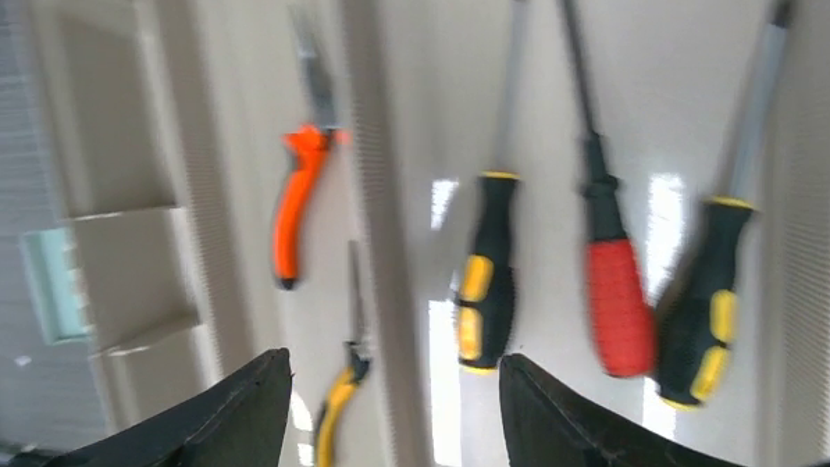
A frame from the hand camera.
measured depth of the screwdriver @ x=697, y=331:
8.3 inches
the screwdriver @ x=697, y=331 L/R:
right
